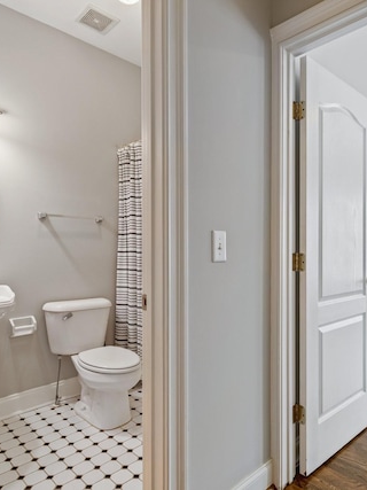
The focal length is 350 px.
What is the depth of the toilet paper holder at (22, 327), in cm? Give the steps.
Edge pixels: (10, 326), (36, 322)
Real size ≈ 18.1 cm
Size in pixels = √((36 - 10)² + (326 - 322)²) = 26 px
Distance = focal length · real size / size in pixels = 350 · 18.1 / 26 = 243.7 cm
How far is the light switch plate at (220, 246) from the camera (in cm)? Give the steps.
Edge pixels: (219, 230), (219, 262)
Real size ≈ 13.1 cm
Size in pixels = 262 - 230 = 32 px
Distance = focal length · real size / size in pixels = 350 · 13.1 / 32 = 143.3 cm
